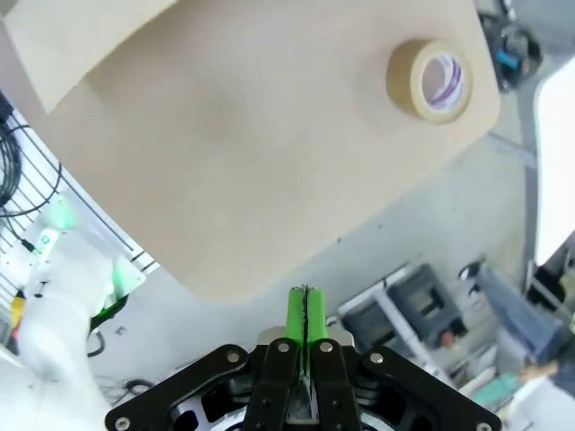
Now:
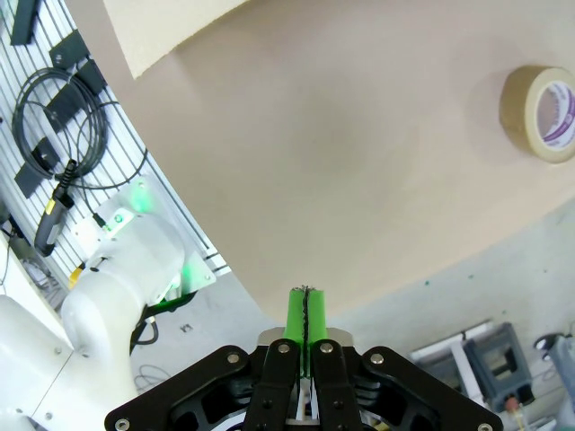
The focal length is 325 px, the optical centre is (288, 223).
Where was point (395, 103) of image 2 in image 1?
[290, 93]
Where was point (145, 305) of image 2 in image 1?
[91, 318]
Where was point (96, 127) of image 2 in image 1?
[9, 154]
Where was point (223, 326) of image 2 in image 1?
[155, 321]
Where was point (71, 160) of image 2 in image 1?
out of view
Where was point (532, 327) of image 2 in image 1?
[450, 264]
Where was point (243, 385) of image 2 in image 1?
on the gripper
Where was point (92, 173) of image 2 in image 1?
[12, 200]
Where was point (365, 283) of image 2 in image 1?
[285, 254]
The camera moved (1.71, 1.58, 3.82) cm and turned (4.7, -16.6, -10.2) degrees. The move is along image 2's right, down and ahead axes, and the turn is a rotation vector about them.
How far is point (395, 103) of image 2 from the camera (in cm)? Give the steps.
Match in image 1: (290, 93)
Lens distortion: too large to triangulate
Depth by eye ≈ 31.9 cm
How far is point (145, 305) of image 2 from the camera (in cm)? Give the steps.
Match in image 1: (91, 318)
Lens distortion: too large to triangulate
Depth by eye ≈ 45.9 cm
